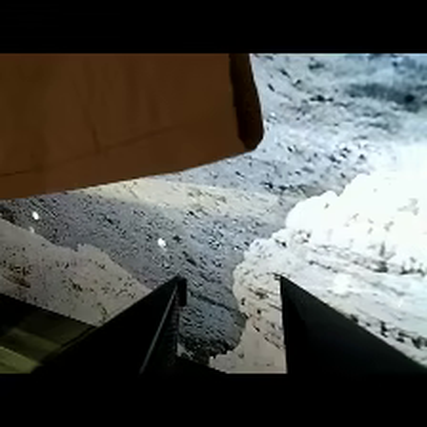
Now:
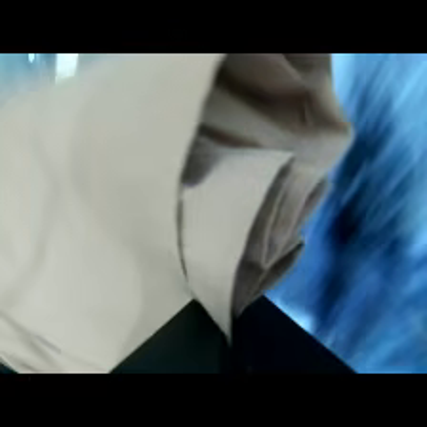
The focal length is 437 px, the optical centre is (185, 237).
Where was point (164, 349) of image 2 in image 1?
on the gripper
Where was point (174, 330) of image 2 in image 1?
on the gripper
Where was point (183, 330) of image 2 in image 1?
on the gripper
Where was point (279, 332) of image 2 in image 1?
on the gripper
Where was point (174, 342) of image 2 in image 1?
on the gripper
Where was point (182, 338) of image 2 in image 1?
on the gripper
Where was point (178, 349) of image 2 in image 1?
on the gripper
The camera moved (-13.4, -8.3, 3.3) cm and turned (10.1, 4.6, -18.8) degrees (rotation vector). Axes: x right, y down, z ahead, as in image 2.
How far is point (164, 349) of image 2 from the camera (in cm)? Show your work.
Same point in image 1: it moves with the camera, so can't triangulate
Depth by eye ≈ 10.8 cm
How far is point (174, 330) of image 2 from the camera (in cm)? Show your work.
Same point in image 1: it moves with the camera, so can't triangulate
Depth by eye ≈ 11.8 cm
